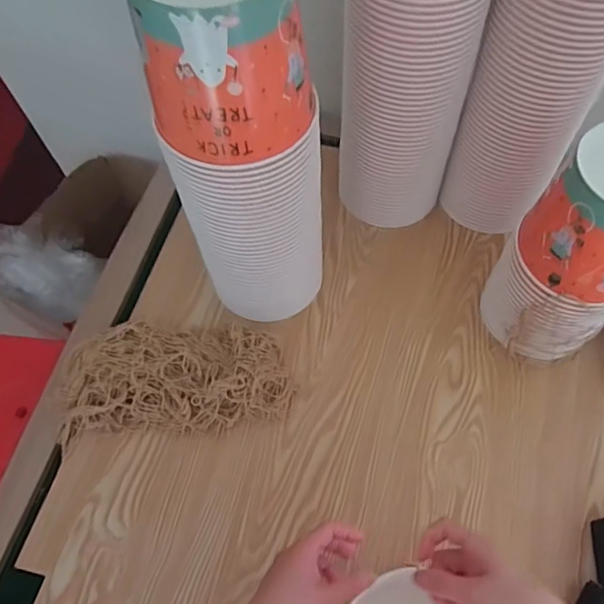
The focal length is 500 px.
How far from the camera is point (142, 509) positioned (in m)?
0.630

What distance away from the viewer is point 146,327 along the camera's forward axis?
0.703 meters

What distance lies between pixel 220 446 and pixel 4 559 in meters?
0.289

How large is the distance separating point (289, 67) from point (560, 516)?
0.595 meters

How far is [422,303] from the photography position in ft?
2.506

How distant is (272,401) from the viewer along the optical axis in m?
0.673

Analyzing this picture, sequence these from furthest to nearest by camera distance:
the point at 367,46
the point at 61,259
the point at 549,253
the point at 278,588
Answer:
the point at 61,259 > the point at 367,46 > the point at 549,253 > the point at 278,588

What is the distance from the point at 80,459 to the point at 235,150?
1.488 feet

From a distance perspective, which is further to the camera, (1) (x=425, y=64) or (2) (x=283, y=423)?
(2) (x=283, y=423)

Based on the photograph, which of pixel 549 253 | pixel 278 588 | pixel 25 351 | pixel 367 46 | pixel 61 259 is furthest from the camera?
pixel 61 259

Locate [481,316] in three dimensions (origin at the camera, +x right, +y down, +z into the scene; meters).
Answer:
(0.272, 0.025, 0.740)

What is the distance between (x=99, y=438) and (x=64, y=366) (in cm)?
10.7

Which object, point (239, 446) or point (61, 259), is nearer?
point (239, 446)

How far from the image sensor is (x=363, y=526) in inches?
23.45

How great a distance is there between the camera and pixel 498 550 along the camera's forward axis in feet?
1.878

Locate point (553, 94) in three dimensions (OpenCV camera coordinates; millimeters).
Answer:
(308, -248, 624)

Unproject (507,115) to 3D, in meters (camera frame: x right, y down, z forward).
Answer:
(0.271, -0.238, 0.671)

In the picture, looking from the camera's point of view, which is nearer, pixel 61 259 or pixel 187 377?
pixel 187 377

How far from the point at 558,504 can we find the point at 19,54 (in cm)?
130.1

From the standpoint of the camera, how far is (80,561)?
23.78 inches

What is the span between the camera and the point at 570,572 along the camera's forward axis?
55.1 cm

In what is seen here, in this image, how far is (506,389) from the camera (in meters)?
0.678

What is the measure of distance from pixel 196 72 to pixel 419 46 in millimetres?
284
